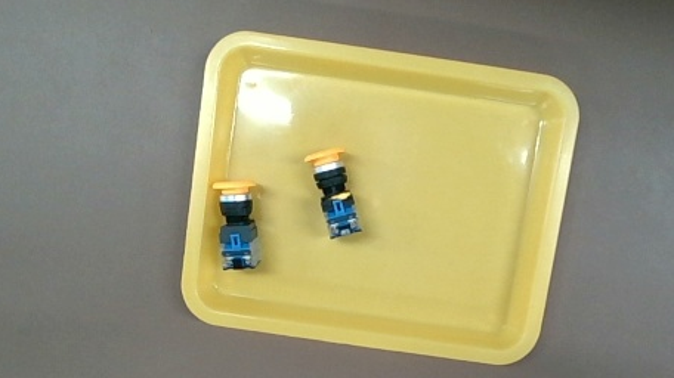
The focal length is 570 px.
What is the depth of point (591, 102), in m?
0.531
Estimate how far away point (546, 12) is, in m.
0.522
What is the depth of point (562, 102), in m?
0.506
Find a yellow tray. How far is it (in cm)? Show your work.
Pixel: (458, 148)
Edges: (193, 172), (558, 224)
Apparent size = sqrt((558 - 193)**2 + (224 - 172)**2) = 369 px
Real size ~ 33.5 cm
Depth = focal length * real size / apparent size = 570 * 33.5 / 369 = 51.7 cm
